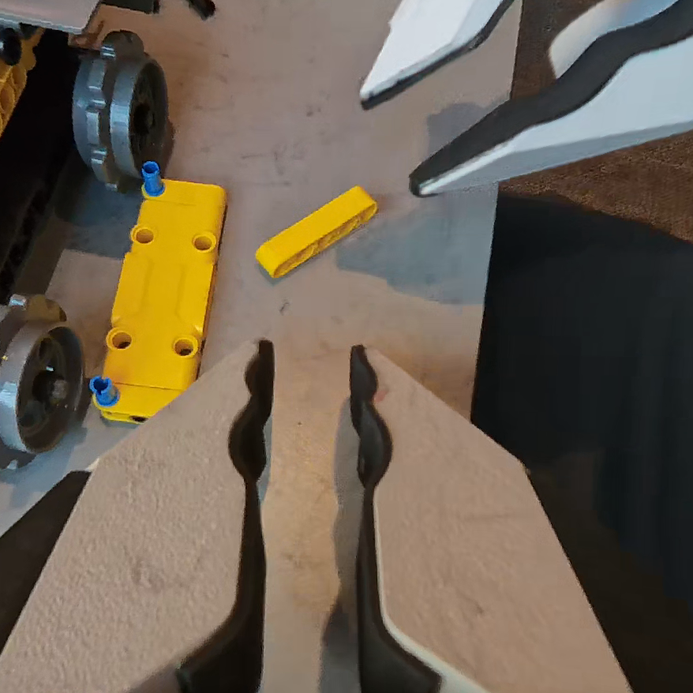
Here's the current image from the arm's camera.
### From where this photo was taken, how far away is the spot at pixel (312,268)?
18.7 centimetres

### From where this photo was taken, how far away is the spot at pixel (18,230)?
15.5 centimetres

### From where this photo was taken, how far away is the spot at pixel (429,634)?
6.9 centimetres

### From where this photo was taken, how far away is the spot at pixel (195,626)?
6.8 centimetres

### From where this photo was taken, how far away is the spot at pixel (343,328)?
18.0 centimetres

